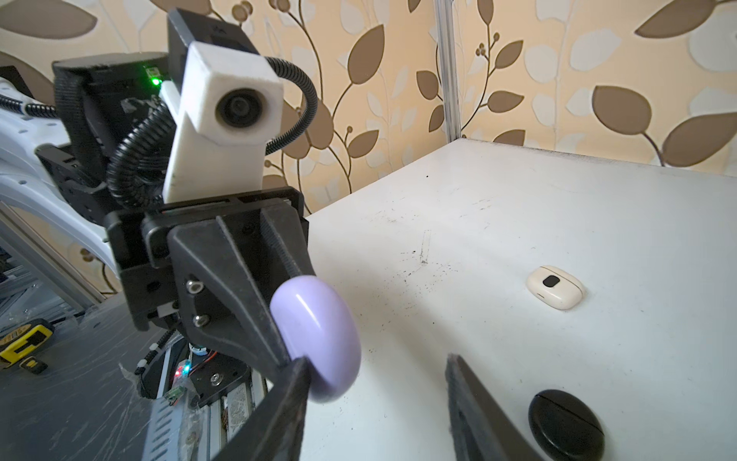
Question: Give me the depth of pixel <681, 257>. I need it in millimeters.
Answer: 312 mm

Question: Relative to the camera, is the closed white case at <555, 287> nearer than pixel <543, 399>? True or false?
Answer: False

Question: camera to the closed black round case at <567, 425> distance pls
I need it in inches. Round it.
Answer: 8 in

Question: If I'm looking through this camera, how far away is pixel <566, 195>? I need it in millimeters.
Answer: 463 mm

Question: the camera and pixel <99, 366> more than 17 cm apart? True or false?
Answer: True

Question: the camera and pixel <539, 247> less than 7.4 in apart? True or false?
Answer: False

